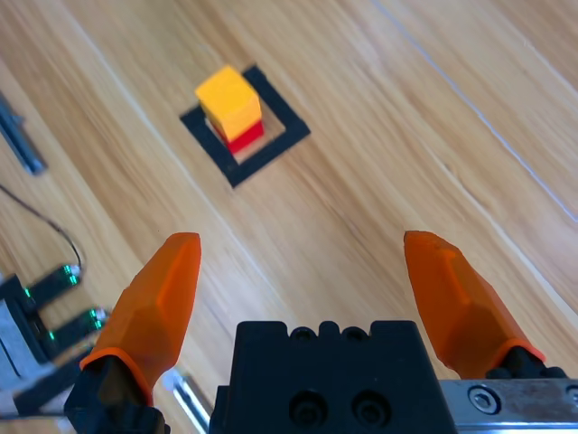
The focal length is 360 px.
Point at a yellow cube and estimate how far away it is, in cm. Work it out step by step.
Pixel: (228, 99)
Endpoints: (210, 76), (249, 128)
Apparent size = sqrt((249 - 210)**2 + (128 - 76)**2) = 65 px
True size ~ 5.5 cm
Distance = focal length * true size / apparent size = 360 * 5.5 / 65 = 30.5 cm
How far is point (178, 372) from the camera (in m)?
0.338
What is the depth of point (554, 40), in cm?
38.8
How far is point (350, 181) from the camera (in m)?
0.366
